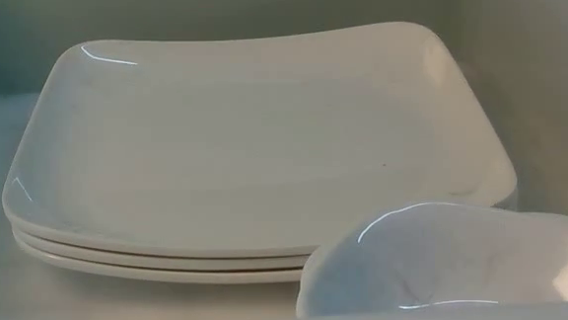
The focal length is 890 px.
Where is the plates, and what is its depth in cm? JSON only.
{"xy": [247, 137], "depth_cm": 48.6}
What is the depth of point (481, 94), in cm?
54.9
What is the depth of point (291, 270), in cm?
37.4
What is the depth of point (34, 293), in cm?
41.3
